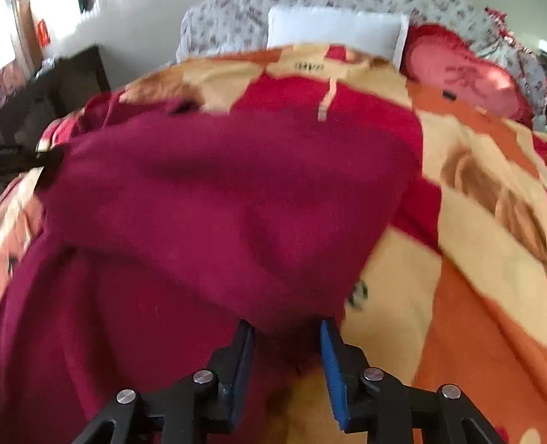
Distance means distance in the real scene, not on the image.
The straight-line distance between the spot at <236, 56> and the spot at <315, 275> is 18.3 inches.
The straight-line distance between the spot at <354, 297> and the spot at <208, 255> is 3.4 inches.
The straight-line distance between the spot at <432, 339> and the spot at <394, 102> is 12.7 inches.
The distance from the camera to the spot at <394, 102> is 12.6 inches.
From where the picture was taken, the spot at <432, 339> is about 5.0 inches away.
The camera's distance to the spot at <327, 167> comes out to 6.1 inches.
In terms of distance to the camera, between the spot at <236, 56> and the spot at <208, 255> the larger belongs to the spot at <236, 56>.
